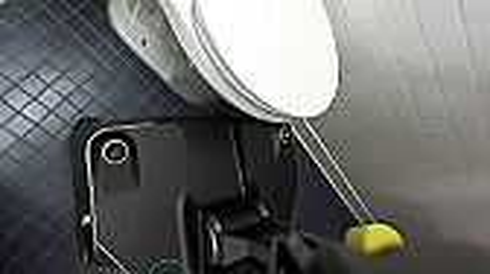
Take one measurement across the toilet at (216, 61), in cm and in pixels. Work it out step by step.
Actual size ≈ 61.4 cm
Edge pixels: (144, 61), (336, 61)
Apparent size = 336 - 144 = 192 px
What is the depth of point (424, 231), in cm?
144.6
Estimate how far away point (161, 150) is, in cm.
65.8
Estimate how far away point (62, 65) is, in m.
0.769
